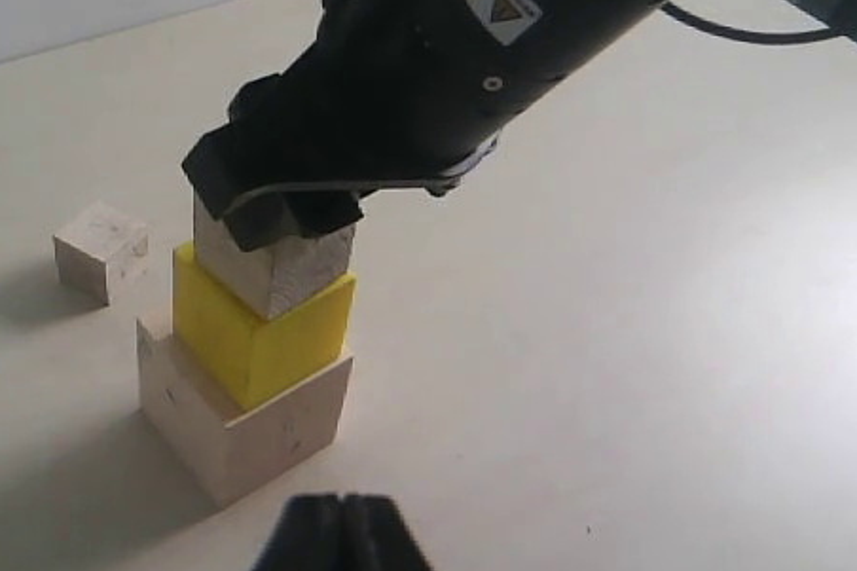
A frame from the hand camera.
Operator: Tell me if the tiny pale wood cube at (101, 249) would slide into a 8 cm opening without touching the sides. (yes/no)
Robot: Yes.
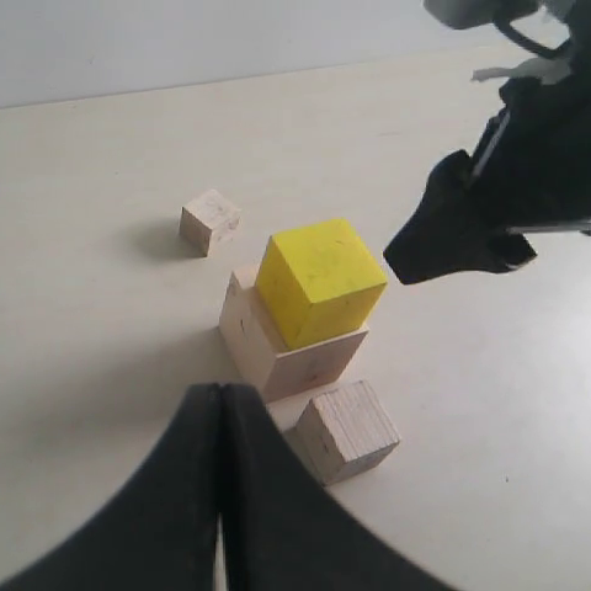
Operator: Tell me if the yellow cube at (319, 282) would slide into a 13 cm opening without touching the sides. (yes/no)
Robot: Yes.
